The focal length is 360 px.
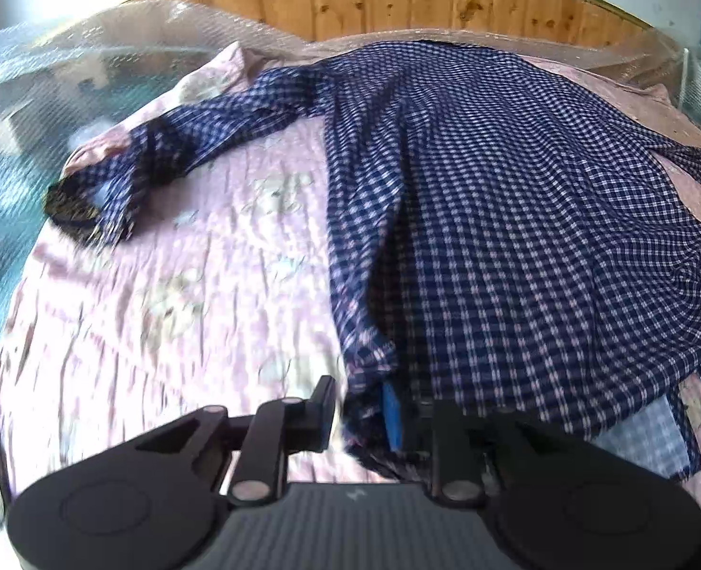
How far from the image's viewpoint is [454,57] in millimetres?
506

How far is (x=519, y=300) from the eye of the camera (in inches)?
9.27

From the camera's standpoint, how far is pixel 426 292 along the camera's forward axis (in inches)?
9.47

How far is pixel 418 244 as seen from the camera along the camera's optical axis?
265 mm

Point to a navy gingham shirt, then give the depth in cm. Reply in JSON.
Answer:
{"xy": [521, 210], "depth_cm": 29.0}

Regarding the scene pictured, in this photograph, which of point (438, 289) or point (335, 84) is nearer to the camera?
point (438, 289)

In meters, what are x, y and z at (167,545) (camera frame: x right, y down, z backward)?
(-0.029, 0.040, -0.038)

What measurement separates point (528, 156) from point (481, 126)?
2.74 inches

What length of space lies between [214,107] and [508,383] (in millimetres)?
415

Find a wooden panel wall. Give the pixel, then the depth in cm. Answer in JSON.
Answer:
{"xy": [427, 8], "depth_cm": 55.4}

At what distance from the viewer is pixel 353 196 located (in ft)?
0.940

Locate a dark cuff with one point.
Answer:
(72, 207)

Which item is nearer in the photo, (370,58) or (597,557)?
(597,557)

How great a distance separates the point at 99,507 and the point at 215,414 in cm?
4.6

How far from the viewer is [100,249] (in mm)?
313

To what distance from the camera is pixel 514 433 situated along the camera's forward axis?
75mm

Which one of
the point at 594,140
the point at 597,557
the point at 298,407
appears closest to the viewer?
the point at 597,557

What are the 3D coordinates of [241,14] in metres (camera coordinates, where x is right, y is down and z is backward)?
(-0.208, -0.518, -0.507)

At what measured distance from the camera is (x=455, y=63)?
49.5 centimetres

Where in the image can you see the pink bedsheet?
(188, 291)

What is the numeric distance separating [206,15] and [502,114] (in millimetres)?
547
